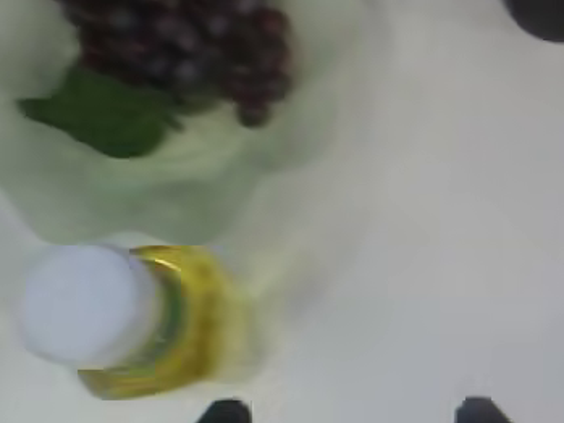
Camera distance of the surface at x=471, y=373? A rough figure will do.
0.42 meters
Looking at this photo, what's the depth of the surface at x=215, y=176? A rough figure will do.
0.46 meters
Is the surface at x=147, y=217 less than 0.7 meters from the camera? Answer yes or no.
Yes
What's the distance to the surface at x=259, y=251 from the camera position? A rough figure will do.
0.46 meters
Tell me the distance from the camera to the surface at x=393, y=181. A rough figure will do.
0.46 meters
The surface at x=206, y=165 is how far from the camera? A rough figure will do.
0.46 meters
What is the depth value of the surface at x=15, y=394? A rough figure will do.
0.45 meters
